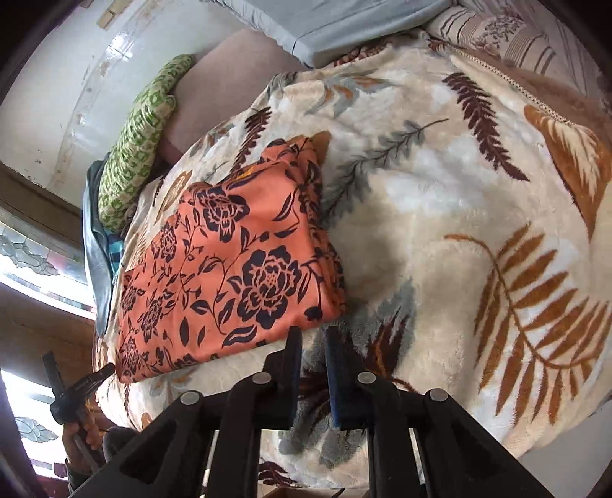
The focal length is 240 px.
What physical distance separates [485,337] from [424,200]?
10.6 cm

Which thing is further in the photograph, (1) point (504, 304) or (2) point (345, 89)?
(2) point (345, 89)

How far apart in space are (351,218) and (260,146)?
25.2 cm

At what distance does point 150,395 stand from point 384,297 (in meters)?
0.39

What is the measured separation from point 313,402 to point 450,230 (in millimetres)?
161

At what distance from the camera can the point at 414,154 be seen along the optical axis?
19.9 cm

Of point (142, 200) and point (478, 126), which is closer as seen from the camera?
point (478, 126)

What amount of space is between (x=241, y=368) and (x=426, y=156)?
0.28 meters

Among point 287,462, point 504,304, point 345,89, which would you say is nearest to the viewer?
point 504,304

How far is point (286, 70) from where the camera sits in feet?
1.29

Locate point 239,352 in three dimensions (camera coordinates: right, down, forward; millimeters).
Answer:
(-65, 76, 200)

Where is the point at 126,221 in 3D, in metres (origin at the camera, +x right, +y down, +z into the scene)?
(-0.641, -0.168, 0.624)

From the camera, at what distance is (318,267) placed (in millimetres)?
164

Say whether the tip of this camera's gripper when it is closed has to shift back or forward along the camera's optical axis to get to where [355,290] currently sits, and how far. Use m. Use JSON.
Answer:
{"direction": "forward", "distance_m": 0.057}

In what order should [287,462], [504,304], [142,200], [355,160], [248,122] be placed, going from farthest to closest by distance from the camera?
[142,200] > [248,122] > [355,160] > [287,462] > [504,304]

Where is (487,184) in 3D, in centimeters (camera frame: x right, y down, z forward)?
(15.0, -7.2, 14.7)

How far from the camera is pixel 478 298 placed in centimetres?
12.0

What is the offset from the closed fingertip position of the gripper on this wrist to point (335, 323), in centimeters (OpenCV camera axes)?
(1.9, 0.5, 5.2)

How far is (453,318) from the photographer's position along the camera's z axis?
0.409 feet

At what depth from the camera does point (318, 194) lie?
9.16 inches

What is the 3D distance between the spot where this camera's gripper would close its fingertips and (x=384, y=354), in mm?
62

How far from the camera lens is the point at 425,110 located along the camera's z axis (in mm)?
212

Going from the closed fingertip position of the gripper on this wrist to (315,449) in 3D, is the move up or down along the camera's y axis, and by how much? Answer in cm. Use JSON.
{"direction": "down", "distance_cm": 11.1}

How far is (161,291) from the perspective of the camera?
31.2cm

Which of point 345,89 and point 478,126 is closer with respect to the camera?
point 478,126

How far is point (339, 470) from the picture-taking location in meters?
0.14

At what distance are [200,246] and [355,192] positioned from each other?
203mm
